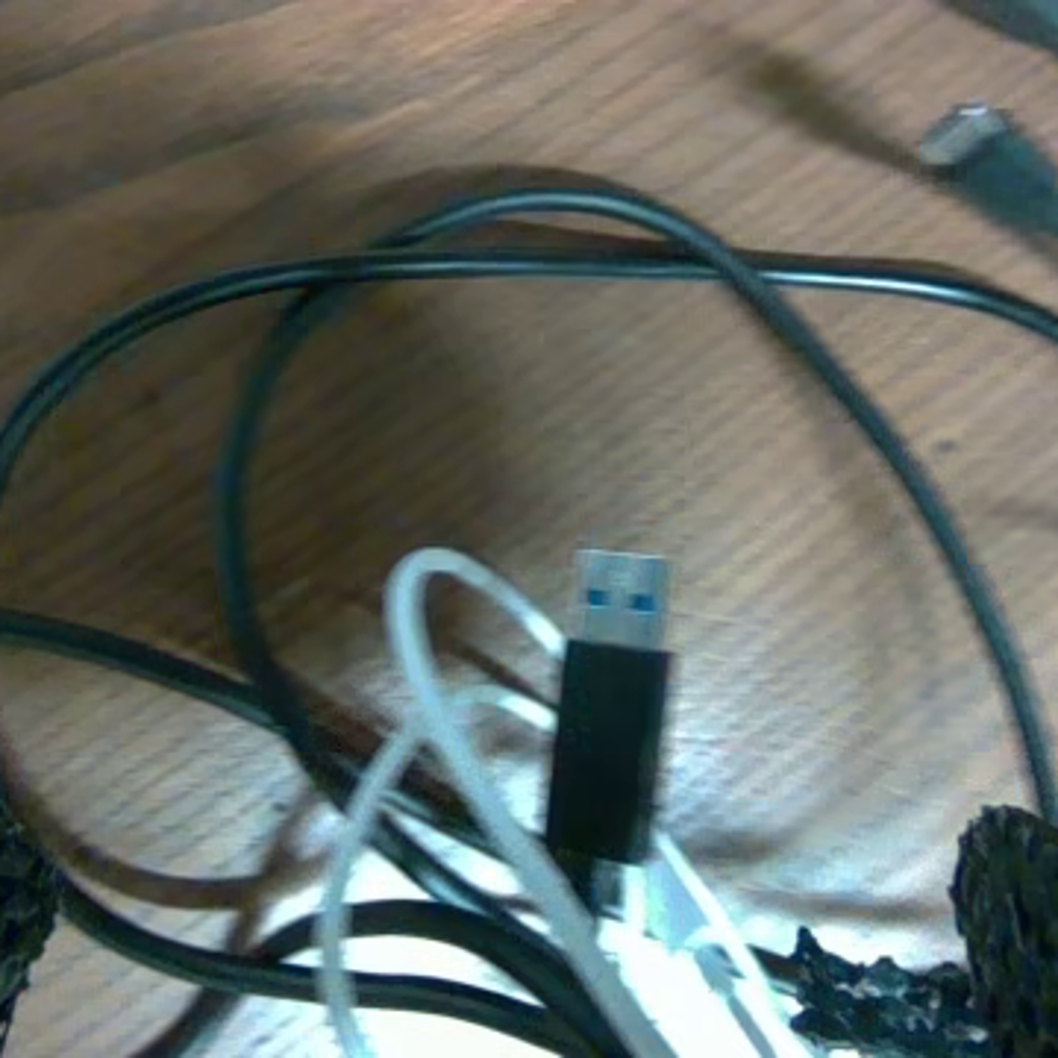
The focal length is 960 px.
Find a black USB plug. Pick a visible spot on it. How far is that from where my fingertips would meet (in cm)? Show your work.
Where the fingertips would meet: at (495, 869), depth ≈ 9.5 cm
Black USB plug: at (609, 718), depth ≈ 12.4 cm
Forward = object depth − fingertip depth = 12.4 − 9.5 = 2.9 cm
Right of the fingertips ≈ 1.4 cm
Down from the fingertips ≈ -1.0 cm
Straight-line distance = √(forward² + right² + down²) = √(2.9² + 1.4² + (-1.0)²) = 3.4 cm
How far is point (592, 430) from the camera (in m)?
0.159
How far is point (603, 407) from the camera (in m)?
0.159
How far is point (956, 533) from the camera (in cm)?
17.2
